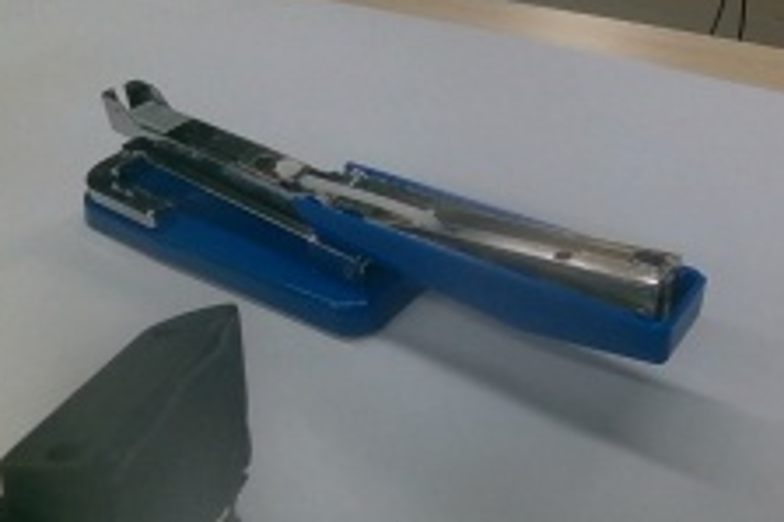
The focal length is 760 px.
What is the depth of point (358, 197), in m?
0.216
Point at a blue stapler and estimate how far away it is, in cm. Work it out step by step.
Position in the image: (323, 239)
Edges: (358, 333), (408, 180)
Span in the image = √((408 - 358)² + (333 - 180)²) = 161 px
True span ≈ 4.6 cm
Depth = focal length · true span / span in the image = 760 · 4.6 / 161 = 21.7 cm
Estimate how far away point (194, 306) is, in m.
0.231
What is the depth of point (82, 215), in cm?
27.5
